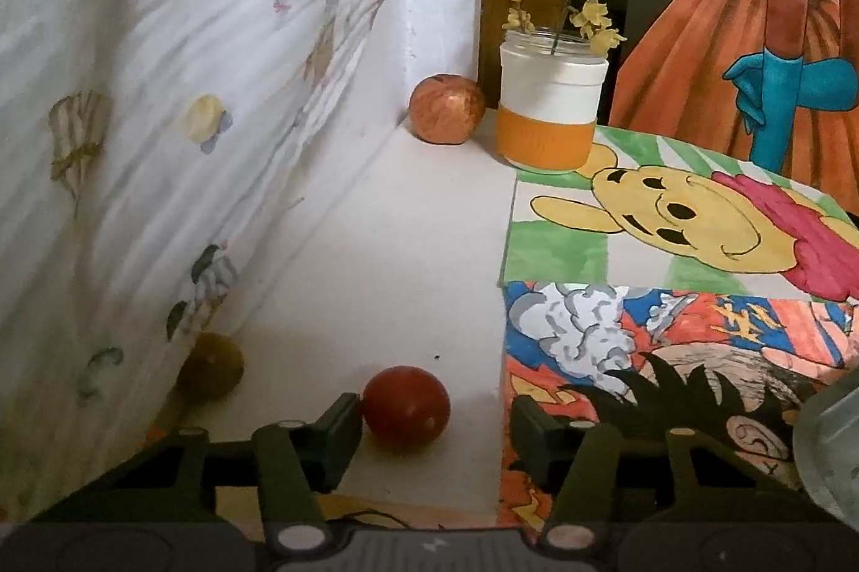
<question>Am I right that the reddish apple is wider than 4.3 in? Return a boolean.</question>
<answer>false</answer>
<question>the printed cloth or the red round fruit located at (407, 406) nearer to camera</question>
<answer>printed cloth</answer>
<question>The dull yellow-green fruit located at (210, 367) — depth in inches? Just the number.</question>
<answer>6.2</answer>
